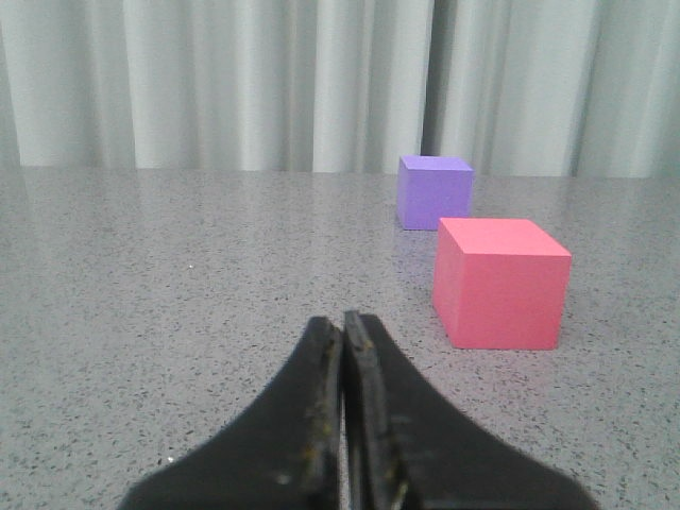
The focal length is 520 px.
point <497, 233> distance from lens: 32 centimetres
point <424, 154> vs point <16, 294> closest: point <16, 294>
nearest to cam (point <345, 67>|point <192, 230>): point <192, 230>
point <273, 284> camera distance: 38 centimetres
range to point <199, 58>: 68 centimetres
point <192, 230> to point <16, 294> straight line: 16 centimetres
